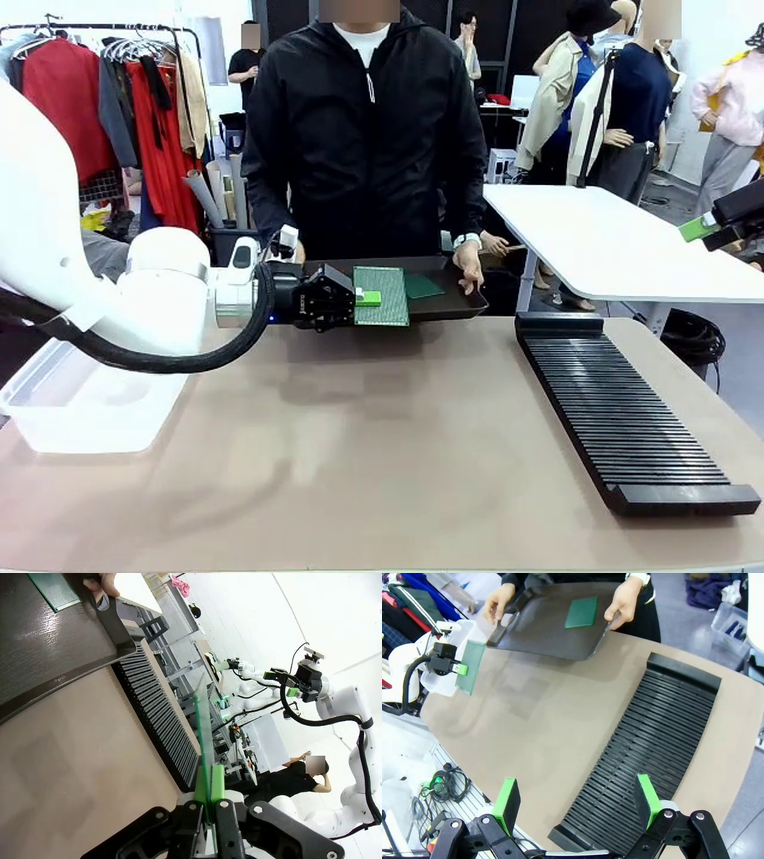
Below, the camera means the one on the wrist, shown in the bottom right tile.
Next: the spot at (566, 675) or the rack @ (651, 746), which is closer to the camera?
the rack @ (651, 746)
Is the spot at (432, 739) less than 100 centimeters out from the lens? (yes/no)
No
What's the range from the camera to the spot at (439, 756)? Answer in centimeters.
Somewhere near 92.4 centimeters.
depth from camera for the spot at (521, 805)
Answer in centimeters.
That's 52.2 centimeters.
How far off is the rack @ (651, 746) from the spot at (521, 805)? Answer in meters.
About 0.353 meters, straight-line.
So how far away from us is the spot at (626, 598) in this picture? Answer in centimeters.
I'd estimate 42.9 centimeters.
